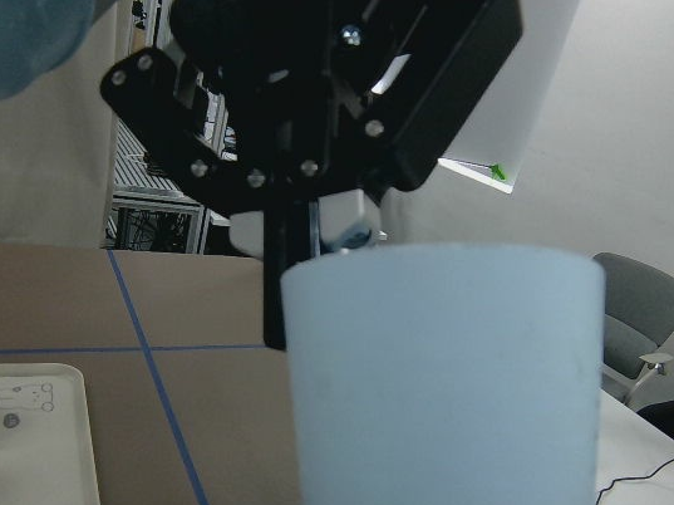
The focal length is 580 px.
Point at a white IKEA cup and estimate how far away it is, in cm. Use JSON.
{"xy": [444, 362], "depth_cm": 10.8}
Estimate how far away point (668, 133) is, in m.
2.53
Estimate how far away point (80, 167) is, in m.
1.64
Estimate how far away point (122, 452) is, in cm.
67.0
